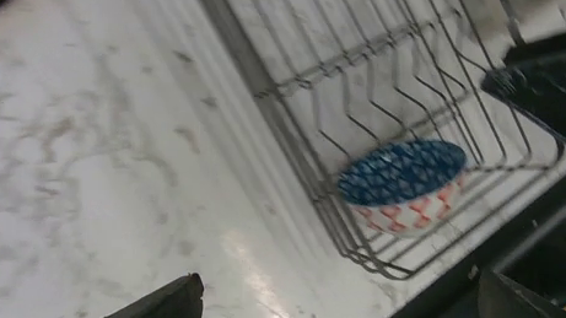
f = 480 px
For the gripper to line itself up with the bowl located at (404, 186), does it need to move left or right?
Right.

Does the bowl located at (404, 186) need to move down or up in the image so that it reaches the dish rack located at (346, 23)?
Up.

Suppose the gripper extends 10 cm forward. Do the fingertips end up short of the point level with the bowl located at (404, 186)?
Yes.

